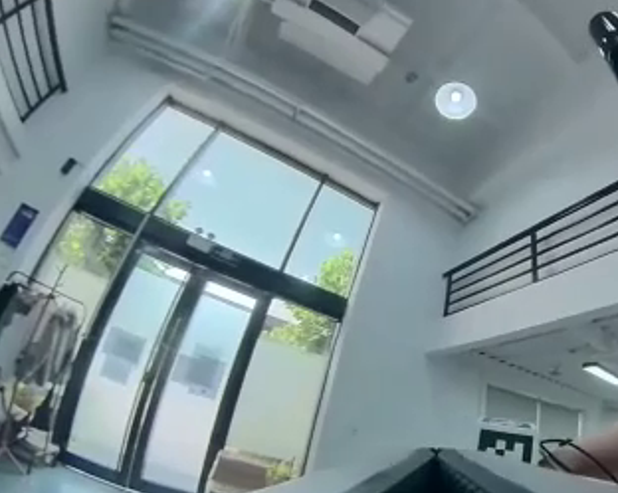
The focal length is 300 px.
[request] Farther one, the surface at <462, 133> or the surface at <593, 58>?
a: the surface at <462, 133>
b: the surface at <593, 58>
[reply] a
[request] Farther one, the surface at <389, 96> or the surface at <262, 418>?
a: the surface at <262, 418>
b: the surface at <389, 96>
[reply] b
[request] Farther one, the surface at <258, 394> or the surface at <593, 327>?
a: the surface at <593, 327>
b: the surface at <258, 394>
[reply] b
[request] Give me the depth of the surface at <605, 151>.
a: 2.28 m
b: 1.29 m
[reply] a
